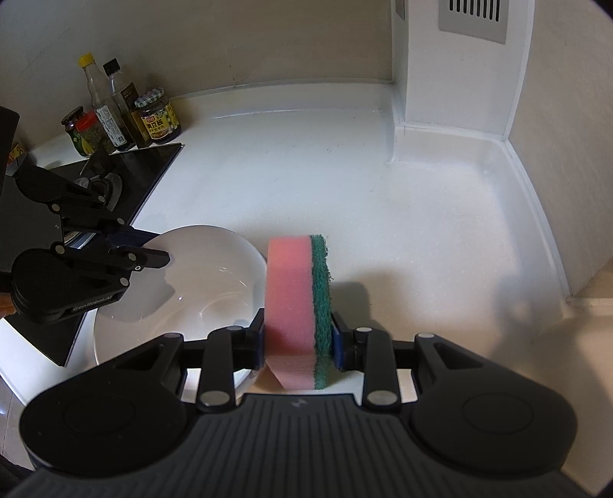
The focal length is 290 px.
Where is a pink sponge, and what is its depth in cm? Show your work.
Location: (291, 307)
Endpoints: (265, 313), (331, 312)
Apparent span = √((331 - 265)² + (313 - 312)²) = 66 px
Real span ≈ 2.9 cm
Depth = focal length × real span / apparent span = 290 × 2.9 / 66 = 12.7 cm
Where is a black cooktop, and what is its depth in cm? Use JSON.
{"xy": [146, 161], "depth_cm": 46.0}
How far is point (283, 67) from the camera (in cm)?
42.3
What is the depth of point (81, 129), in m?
0.479
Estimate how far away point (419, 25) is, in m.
0.211
